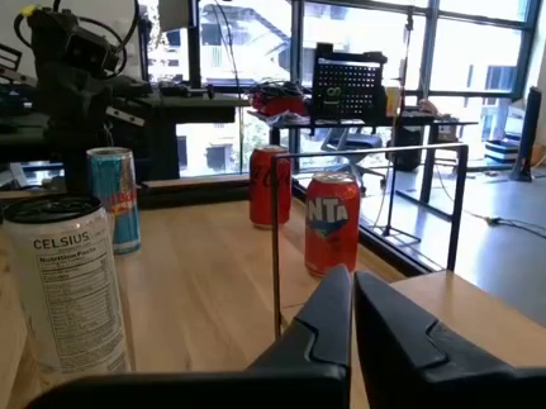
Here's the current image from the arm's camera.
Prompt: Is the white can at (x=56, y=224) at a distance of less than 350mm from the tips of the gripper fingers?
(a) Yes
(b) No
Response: a

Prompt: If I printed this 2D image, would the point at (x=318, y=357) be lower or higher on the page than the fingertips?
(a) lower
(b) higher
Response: a

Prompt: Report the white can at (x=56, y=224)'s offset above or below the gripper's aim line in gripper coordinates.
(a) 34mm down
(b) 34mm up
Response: a

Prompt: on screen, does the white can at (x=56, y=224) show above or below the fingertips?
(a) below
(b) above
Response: b

